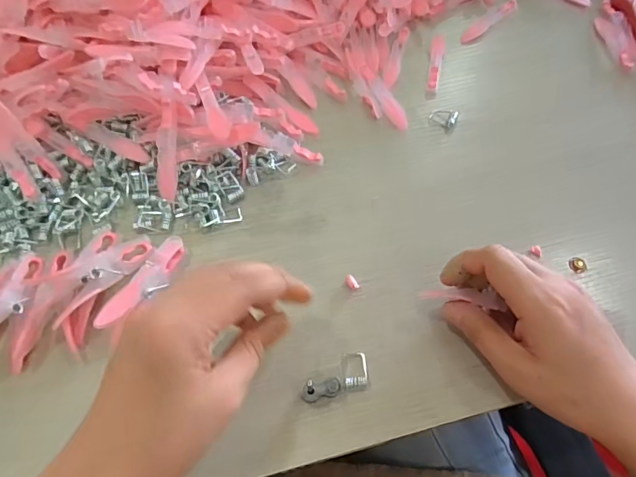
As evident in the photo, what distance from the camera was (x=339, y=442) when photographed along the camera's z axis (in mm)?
273

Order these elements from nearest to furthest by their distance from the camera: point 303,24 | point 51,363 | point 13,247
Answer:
point 51,363, point 13,247, point 303,24

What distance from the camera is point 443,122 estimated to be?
0.38 metres

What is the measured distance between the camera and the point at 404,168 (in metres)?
0.37

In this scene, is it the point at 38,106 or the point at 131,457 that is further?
the point at 38,106

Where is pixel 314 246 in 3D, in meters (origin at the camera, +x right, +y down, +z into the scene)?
(-0.002, 0.006, 0.338)

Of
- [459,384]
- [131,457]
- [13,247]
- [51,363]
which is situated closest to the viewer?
[131,457]

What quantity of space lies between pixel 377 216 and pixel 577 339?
6.45 inches

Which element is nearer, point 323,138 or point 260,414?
point 260,414

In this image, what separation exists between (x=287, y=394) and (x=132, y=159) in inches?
8.62

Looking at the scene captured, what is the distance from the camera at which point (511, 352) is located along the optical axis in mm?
248

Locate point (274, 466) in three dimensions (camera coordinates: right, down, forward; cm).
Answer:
(-2.5, 13.3, 27.0)

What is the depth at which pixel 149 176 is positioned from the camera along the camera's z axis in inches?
14.48

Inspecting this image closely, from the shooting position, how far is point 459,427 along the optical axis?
357 millimetres

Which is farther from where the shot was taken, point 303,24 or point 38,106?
point 303,24

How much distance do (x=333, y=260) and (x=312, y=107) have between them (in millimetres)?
151

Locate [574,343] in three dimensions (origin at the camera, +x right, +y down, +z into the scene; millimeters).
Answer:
(134, 55, 229)

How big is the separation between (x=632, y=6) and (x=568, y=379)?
0.40 metres

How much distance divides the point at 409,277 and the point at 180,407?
0.561 feet

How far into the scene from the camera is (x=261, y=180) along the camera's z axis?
1.217 feet

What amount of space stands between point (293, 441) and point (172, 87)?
26.7 centimetres

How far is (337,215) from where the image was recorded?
1.152 ft

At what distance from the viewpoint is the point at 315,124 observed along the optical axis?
394 mm
